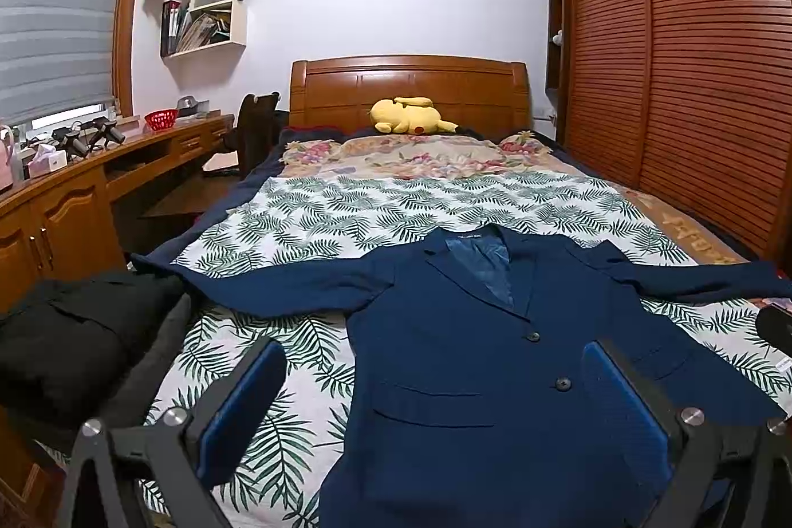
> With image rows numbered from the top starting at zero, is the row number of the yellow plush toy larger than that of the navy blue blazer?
no
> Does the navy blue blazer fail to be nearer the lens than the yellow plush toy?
no
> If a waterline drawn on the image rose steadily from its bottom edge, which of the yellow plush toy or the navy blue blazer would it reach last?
the yellow plush toy
